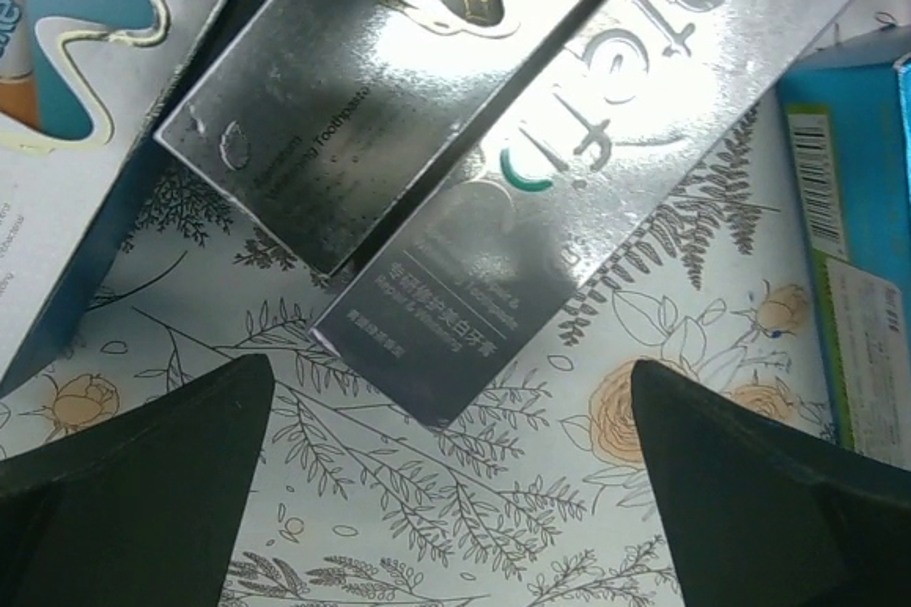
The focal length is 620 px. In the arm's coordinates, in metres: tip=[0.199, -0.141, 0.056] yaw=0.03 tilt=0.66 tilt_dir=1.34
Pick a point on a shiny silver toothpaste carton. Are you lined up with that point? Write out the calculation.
Shiny silver toothpaste carton: pixel (710, 18)
Spot straight below the gripper: (449, 374)
Offset right in the picture ≈ 0.058 m
Offset up in the picture ≈ 0.081 m
Picture right, in the arm's axes = (cos(yaw), sin(yaw)) = (cos(0.03), sin(0.03)) = (1.000, 0.030)
Picture up, in the arm's axes = (-sin(yaw), cos(yaw)) = (-0.030, 1.000)
Move = offset right · picture right + offset up · picture up = 0.058 · (1.000, 0.030) + 0.081 · (-0.030, 1.000) = (0.056, 0.083) m
Goal = tip + move = (0.199, -0.141) + (0.056, 0.083) = (0.255, -0.058) m
Length of the move = √(0.056² + 0.083²) = 0.100 m
Lined up (within 0.02 m)? 0.100 ≥ 0.02, so no
